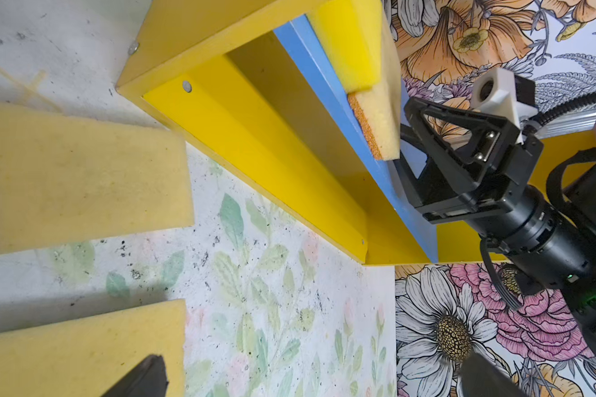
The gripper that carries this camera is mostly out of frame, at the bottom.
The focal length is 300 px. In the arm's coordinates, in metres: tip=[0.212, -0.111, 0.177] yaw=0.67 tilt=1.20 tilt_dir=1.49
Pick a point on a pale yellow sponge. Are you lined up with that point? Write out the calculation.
Pale yellow sponge: at (72, 179)
Going straight down, the gripper lands at: (70, 343)
Offset right in the image ≈ -0.016 m
Offset up in the image ≈ 0.081 m
Image right, in the arm's axes = (cos(yaw), sin(yaw)) = (cos(0.67), sin(0.67)) = (0.784, 0.621)
Image up, in the arm's axes = (-sin(yaw), cos(yaw)) = (-0.621, 0.784)
Move = offset right * image right + offset up * image up = -0.016 * (0.784, 0.621) + 0.081 * (-0.621, 0.784) = (-0.063, 0.054) m
New position = tip + move = (0.212, -0.111) + (-0.063, 0.054) = (0.149, -0.057) m
Distance to move = sqrt((-0.063)^2 + 0.054^2) = 0.083 m
Lined up (within 0.02 m)? 0.083 >= 0.02, so no
